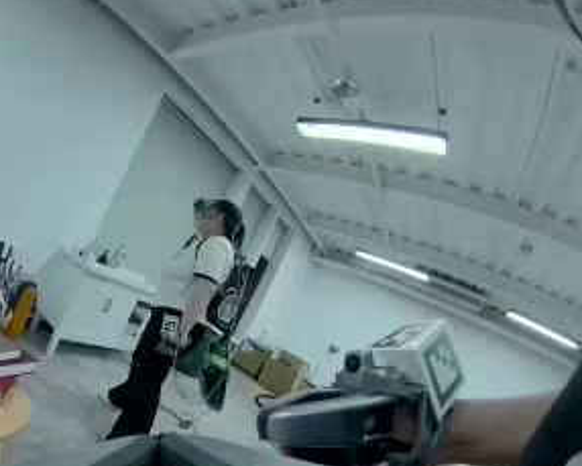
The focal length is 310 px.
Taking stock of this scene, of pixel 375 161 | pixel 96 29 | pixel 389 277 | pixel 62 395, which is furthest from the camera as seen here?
pixel 389 277

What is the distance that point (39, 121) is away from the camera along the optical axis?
1789 mm

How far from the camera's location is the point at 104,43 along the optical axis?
2136mm

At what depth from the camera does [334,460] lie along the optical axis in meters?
0.222

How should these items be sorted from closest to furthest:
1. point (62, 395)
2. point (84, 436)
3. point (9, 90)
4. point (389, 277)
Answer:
1. point (84, 436)
2. point (62, 395)
3. point (9, 90)
4. point (389, 277)

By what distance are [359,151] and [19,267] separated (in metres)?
3.475

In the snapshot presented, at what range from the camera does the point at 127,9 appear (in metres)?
2.072

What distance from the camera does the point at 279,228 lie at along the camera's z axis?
16.926 ft

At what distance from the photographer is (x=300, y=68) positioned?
2.657m

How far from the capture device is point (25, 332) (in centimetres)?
172.3

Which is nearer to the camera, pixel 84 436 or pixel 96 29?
pixel 84 436

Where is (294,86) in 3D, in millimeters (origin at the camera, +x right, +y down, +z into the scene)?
(89, -1342, 2904)

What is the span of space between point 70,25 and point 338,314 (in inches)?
204.68

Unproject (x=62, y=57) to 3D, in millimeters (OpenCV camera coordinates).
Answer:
(-1596, -1487, 1842)

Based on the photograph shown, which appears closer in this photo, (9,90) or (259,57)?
(9,90)

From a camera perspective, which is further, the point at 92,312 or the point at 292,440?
the point at 92,312

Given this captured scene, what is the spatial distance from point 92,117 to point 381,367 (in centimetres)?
278.8

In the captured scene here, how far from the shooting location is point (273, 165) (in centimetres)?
413.8

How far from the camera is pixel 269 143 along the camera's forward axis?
4063 mm

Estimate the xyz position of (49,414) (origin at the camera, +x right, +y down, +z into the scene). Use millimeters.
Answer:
(-1194, 952, 1071)

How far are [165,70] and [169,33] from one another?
0.391 m

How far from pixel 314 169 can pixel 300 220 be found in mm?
1437

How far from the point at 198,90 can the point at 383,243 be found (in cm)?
343.6
